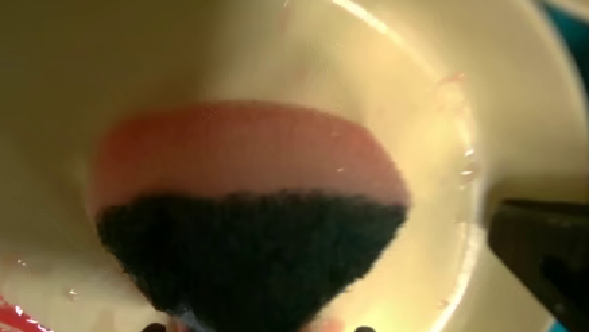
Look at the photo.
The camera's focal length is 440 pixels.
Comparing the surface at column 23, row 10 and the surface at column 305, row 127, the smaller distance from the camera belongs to the surface at column 23, row 10.
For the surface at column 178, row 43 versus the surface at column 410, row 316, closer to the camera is the surface at column 178, row 43.
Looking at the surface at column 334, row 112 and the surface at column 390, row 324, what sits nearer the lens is the surface at column 334, row 112.
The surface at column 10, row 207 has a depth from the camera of 8.0 cm.
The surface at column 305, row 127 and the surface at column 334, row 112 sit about 0.8 cm from each other.
